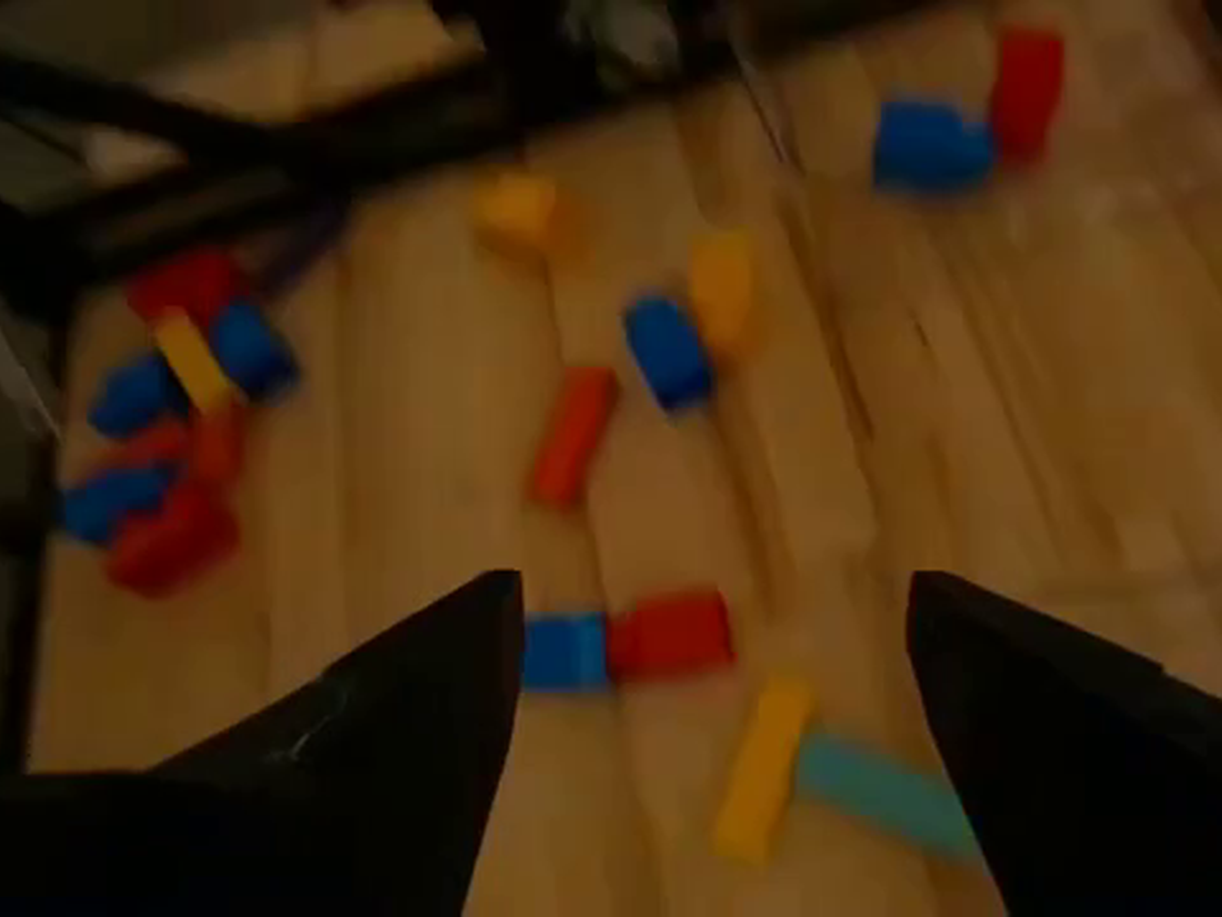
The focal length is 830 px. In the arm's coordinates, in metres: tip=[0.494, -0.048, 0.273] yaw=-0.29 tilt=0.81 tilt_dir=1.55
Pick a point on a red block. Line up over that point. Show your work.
Red block: at (1024, 103)
Going straight down, the gripper lands at: (837, 752)
Gap right in the picture: about 0.120 m
Gap up in the picture: about 0.298 m
Picture right, in the arm's axes = (cos(yaw), sin(yaw)) = (cos(-0.29), sin(-0.29)) = (0.958, -0.286)
Picture up, in the arm's axes = (-sin(yaw), cos(yaw)) = (0.286, 0.958)
Move = gap right * picture right + gap up * picture up = 0.120 * (0.958, -0.286) + 0.298 * (0.286, 0.958) = (0.200, 0.251) m
Target = tip + move = (0.494, -0.048) + (0.200, 0.251) = (0.694, 0.203) m
Length of the move = sqrt(0.200^2 + 0.251^2) = 0.321 m
Lined up to begin with (within 0.02 m)? 0.321 >= 0.02, so no
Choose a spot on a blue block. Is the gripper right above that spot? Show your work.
Blue block: at (668, 347)
Going straight down, the gripper lands at: (837, 752)
Gap right in the picture: about -0.063 m
Gap up in the picture: about 0.187 m
Picture right, in the arm's axes = (cos(yaw), sin(yaw)) = (cos(-0.29), sin(-0.29)) = (0.958, -0.286)
Picture up, in the arm's axes = (-sin(yaw), cos(yaw)) = (0.286, 0.958)
Move = gap right * picture right + gap up * picture up = -0.063 * (0.958, -0.286) + 0.187 * (0.286, 0.958) = (-0.007, 0.197) m
Target = tip + move = (0.494, -0.048) + (-0.007, 0.197) = (0.487, 0.149) m
Length of the move = sqrt((-0.007)^2 + 0.197^2) = 0.197 m
Lined up (within 0.02 m)? 0.197 >= 0.02, so no
